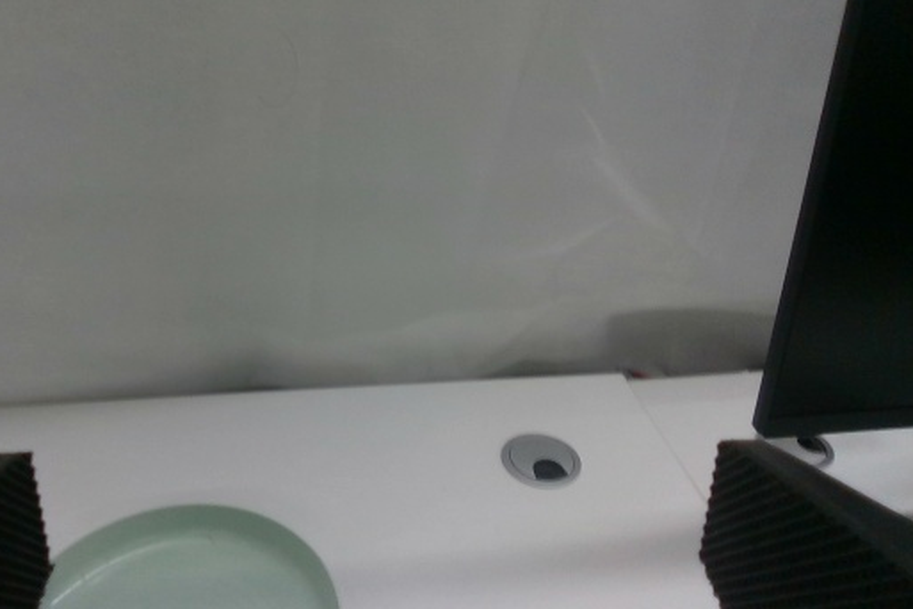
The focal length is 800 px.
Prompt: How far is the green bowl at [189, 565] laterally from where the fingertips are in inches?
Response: left: 4.2

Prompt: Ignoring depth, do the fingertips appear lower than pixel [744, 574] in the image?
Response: no

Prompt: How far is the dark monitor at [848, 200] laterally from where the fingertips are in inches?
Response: right: 9.8

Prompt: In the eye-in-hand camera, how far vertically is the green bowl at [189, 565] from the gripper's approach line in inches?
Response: down: 10.2

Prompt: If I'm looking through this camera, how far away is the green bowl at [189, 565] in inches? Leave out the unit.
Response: 19.4

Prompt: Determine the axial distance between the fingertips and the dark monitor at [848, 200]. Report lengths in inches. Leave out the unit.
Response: 12.1

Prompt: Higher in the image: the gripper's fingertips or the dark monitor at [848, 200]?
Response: the dark monitor at [848, 200]

